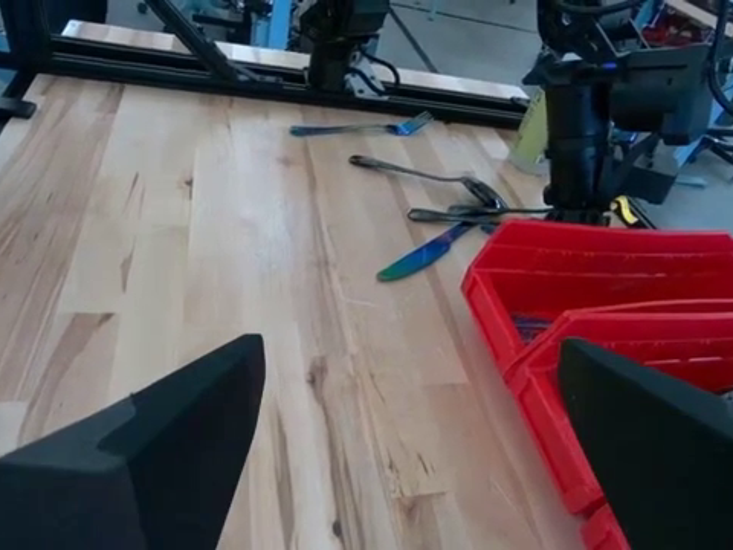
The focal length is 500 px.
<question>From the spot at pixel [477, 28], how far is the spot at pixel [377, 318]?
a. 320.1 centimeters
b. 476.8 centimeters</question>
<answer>b. 476.8 centimeters</answer>
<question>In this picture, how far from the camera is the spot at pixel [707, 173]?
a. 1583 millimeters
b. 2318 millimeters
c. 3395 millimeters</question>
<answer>c. 3395 millimeters</answer>
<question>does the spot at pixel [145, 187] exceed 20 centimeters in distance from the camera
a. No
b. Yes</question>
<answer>b. Yes</answer>
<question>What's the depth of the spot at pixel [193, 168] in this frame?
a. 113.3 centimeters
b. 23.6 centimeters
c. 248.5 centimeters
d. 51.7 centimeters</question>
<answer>d. 51.7 centimeters</answer>
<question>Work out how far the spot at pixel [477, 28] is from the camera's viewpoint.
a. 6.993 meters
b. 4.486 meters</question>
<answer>b. 4.486 meters</answer>
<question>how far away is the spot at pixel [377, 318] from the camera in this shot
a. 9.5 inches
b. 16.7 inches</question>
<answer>b. 16.7 inches</answer>
